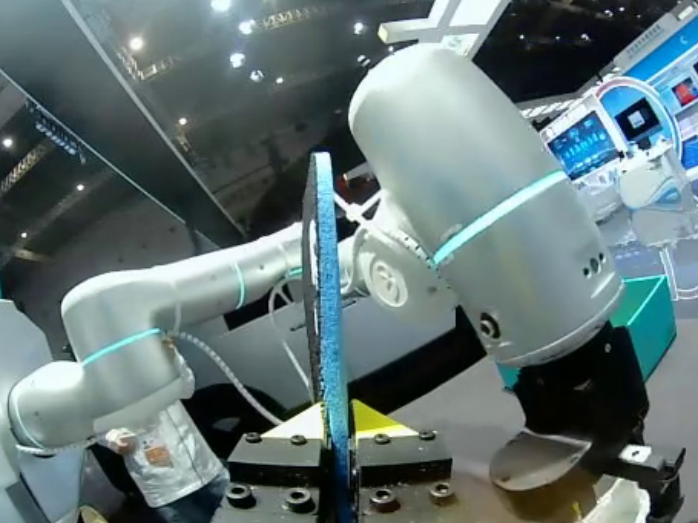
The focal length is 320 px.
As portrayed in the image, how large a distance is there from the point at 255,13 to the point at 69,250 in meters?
4.732

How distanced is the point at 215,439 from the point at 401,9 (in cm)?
539.2

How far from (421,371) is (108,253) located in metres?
5.120

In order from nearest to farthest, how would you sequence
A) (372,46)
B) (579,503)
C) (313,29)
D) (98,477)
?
(579,503) < (98,477) < (313,29) < (372,46)

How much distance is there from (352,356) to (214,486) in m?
1.700

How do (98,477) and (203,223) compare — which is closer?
(98,477)

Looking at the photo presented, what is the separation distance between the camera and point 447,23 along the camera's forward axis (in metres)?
3.757

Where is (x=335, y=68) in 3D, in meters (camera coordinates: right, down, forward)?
(-0.178, -2.781, 4.082)

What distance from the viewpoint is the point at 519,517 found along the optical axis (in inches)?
12.01

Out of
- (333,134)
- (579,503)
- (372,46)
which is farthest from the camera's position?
(333,134)

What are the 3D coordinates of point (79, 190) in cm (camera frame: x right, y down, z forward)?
(-412.8, -119.5, 365.8)

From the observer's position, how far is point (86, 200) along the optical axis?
3.898 meters

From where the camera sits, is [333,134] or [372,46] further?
[333,134]

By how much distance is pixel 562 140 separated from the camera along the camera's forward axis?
18.974 feet

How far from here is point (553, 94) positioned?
5.424 meters

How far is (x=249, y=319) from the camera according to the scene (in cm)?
261.8

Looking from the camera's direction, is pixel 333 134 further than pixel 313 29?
Yes

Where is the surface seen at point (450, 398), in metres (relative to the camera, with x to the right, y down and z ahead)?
(0.293, 0.385, 0.840)

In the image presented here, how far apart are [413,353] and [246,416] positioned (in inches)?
60.36

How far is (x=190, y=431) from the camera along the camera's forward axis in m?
1.090

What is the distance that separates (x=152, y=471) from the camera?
34.73 inches

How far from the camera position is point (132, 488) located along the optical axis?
219.1 centimetres

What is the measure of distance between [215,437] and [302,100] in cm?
447.9
